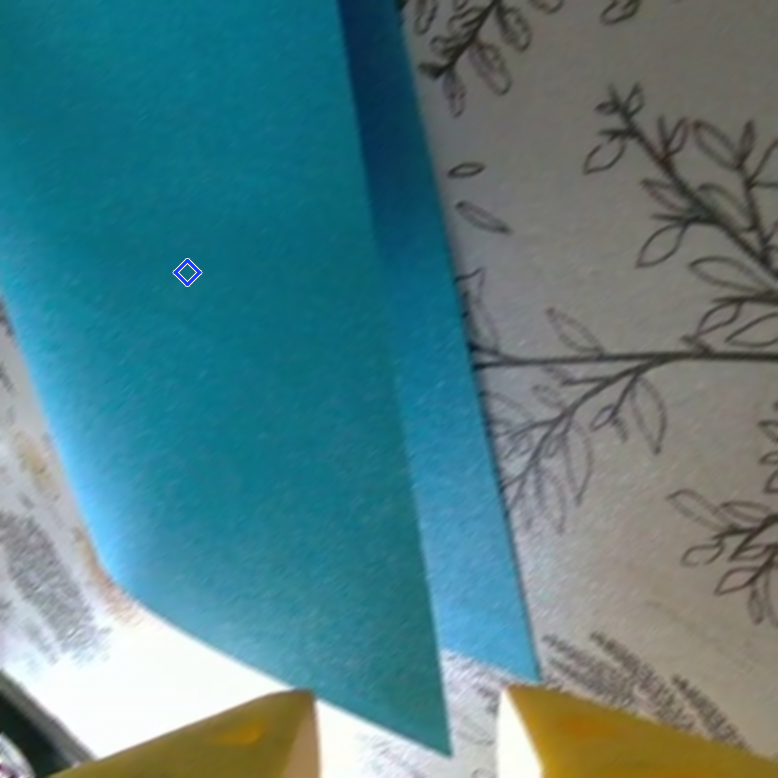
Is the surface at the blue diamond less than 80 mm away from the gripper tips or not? yes
